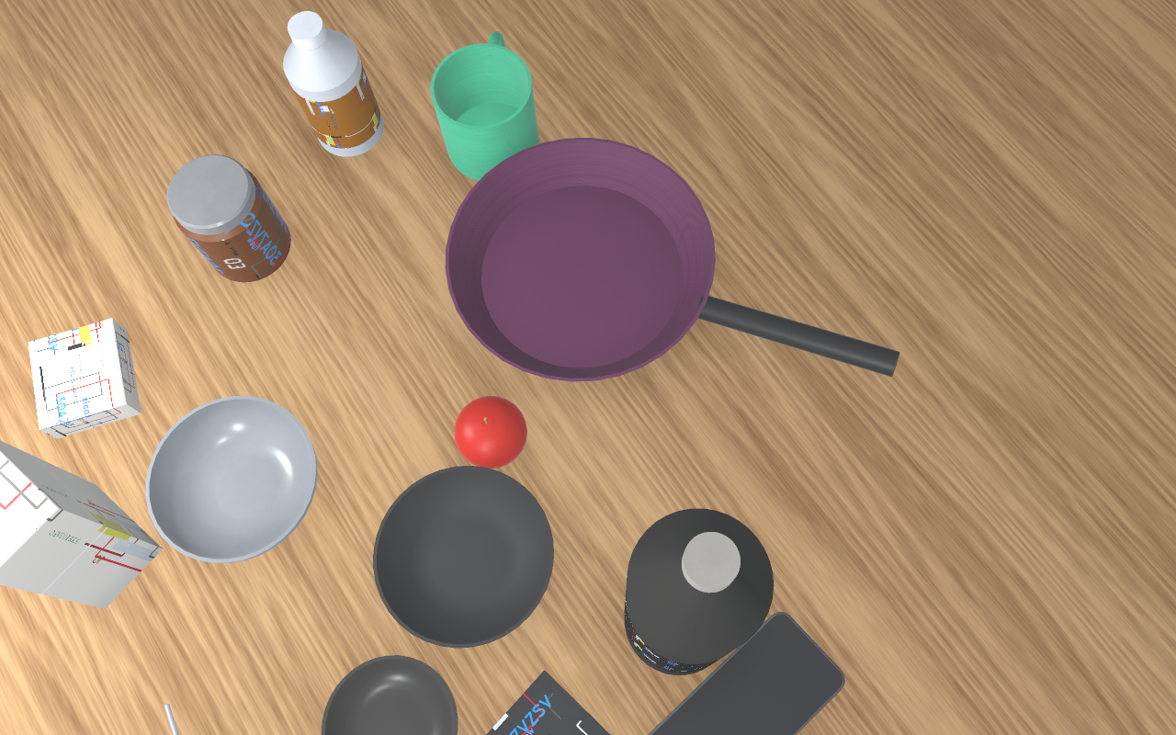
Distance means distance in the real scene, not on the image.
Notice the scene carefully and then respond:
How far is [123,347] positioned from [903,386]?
69.8 cm

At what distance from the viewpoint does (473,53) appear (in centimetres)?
91.2

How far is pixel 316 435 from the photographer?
87.7 cm

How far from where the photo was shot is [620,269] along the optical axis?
919 millimetres

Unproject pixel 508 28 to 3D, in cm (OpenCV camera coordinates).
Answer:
(-8.2, -34.8, 101.9)

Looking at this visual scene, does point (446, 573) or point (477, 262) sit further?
point (477, 262)

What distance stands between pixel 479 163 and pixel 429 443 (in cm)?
26.6

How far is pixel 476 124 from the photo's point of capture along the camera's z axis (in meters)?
0.977

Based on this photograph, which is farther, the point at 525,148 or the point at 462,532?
the point at 525,148

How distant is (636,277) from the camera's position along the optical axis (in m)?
0.916

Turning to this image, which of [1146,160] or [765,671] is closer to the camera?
[765,671]

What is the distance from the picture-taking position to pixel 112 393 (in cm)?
86.3

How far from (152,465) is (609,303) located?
41.5cm

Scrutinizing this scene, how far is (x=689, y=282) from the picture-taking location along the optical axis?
0.899 metres

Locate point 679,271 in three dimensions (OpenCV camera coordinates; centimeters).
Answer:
(8.4, -8.9, 91.7)

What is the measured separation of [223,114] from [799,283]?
1.943 feet

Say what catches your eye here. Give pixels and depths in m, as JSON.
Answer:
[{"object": "box", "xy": [84, 378], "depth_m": 0.868}, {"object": "jar", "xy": [229, 218], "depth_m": 0.831}]

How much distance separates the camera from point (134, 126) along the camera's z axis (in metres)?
0.992
